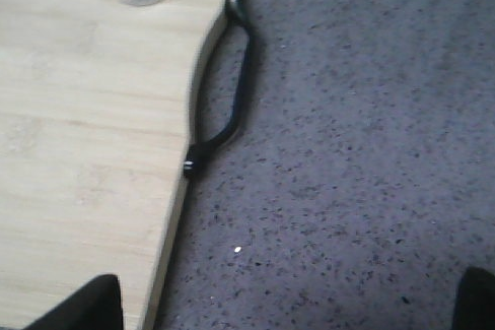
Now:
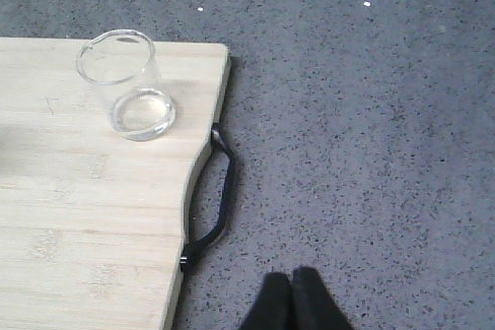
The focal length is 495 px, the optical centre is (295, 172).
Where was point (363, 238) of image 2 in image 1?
[407, 148]
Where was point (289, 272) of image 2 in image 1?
[314, 185]
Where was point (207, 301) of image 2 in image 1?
[215, 213]
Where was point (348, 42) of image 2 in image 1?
out of view
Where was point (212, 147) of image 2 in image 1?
[227, 19]
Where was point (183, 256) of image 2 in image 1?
[187, 160]
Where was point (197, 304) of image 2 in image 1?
[203, 216]
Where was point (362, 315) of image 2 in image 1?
[397, 241]
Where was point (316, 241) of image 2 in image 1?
[350, 149]
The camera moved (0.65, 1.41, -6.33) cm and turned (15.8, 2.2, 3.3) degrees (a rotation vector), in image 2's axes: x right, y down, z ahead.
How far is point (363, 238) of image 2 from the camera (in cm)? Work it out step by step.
Same point in image 1: (407, 148)
Lens distortion: small
With the camera's turn undone = (407, 148) rotated by (-15.8, -2.2, -3.3) degrees = (392, 280)
Disparity in y = 280 − 238 = 42 px
Pixels from centre = 280 − 172 = 108 px
Depth = (focal length × move down − pixels from centre × move ahead) ÷ disparity = (495 × 1.41 − 108 × (-6.33)) ÷ 42 = (697.95 − (-683.64)) ÷ 42 = 1381.59 ÷ 42 = 32.9 cm
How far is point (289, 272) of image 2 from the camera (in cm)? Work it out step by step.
Same point in image 1: (314, 185)
Lens distortion: small
With the camera's turn undone = (314, 185) rotated by (-15.8, -2.2, -3.3) degrees = (300, 325)
Disparity in y = 325 − 272 = 53 px
Pixels from centre = 325 − 172 = 153 px
Depth = (focal length × move down − pixels from centre × move ahead) ÷ disparity = (495 × 1.41 − 153 × (-6.33)) ÷ 53 = (697.95 − (-968.49)) ÷ 53 = 1666.44 ÷ 53 = 31.4 cm
